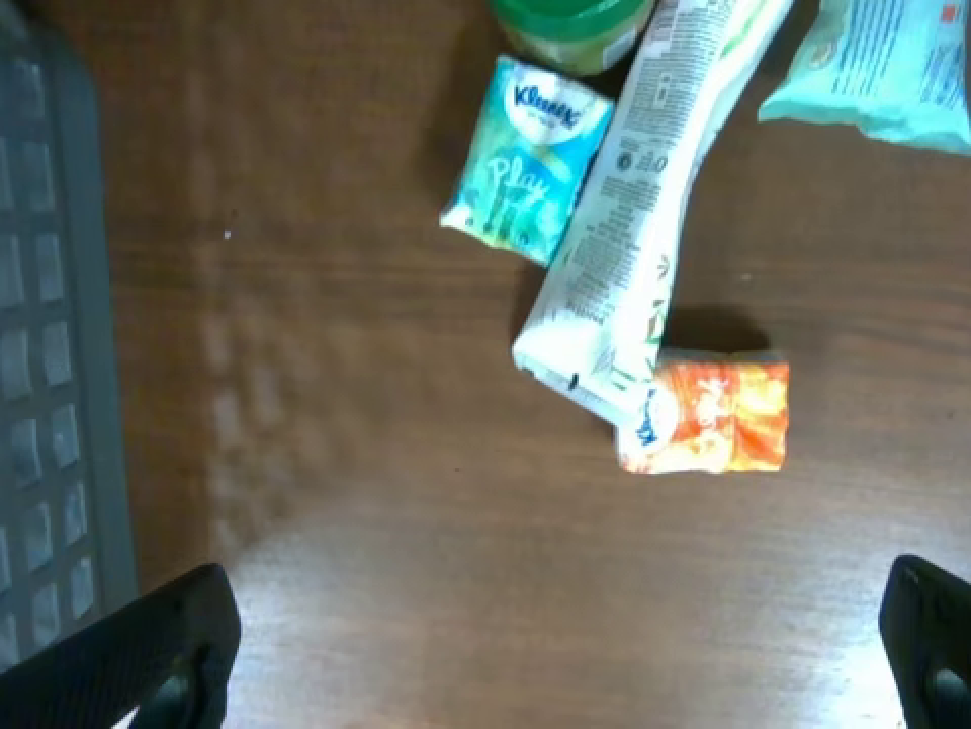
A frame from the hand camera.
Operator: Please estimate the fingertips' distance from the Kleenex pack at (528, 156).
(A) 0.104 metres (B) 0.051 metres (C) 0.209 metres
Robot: (C)
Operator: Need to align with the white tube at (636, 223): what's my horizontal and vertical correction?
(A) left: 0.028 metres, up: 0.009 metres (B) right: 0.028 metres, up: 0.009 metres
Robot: (B)
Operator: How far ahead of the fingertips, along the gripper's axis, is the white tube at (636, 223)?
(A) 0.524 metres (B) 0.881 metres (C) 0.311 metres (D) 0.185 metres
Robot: (D)
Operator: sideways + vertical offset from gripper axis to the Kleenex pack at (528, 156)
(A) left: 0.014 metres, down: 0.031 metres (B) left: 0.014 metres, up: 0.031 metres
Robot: (B)
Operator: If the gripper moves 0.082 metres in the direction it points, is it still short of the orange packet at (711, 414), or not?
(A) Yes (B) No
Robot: (A)
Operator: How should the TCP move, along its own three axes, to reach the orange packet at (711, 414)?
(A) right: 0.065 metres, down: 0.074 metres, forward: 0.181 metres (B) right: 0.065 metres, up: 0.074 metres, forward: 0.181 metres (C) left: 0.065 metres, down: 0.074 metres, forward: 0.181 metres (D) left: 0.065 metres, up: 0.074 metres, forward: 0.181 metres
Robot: (A)
